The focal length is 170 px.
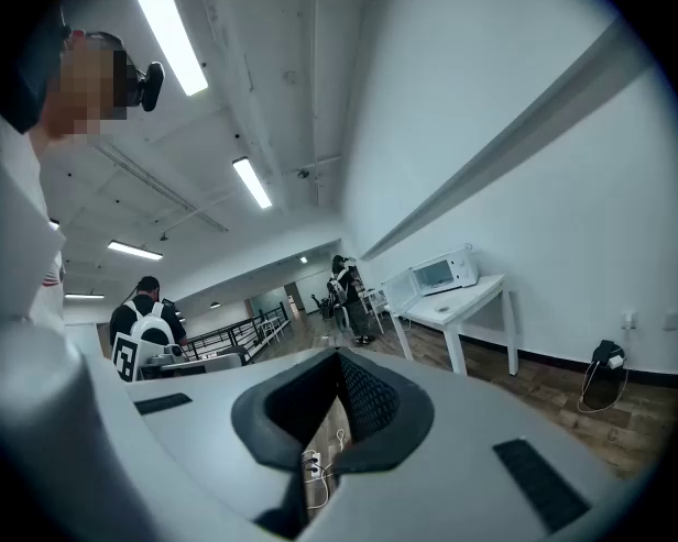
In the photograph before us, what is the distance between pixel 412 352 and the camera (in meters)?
1.861

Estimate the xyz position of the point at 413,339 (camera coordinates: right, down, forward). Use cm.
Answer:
(105.8, 98.1, 217.1)

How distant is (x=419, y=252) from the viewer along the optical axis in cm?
184.0

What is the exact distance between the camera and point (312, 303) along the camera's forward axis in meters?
4.851

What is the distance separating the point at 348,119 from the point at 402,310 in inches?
93.48

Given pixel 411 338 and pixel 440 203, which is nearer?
pixel 440 203

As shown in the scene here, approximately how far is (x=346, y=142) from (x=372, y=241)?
1615 millimetres

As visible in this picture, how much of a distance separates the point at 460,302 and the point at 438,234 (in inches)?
34.84

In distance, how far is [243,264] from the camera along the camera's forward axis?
12.224 ft

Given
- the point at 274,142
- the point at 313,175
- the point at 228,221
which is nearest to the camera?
the point at 274,142

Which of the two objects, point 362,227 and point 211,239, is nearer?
point 362,227

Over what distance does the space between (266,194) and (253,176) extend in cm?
51.9

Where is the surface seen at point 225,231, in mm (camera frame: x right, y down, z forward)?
(-2879, -986, 3666)

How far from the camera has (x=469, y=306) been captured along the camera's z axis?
2.408ft

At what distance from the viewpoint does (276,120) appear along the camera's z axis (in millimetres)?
1642

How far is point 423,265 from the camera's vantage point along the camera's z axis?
1.178 metres

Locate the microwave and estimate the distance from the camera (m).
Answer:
(440, 274), 1.306 m

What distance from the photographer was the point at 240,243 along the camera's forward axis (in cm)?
375.8
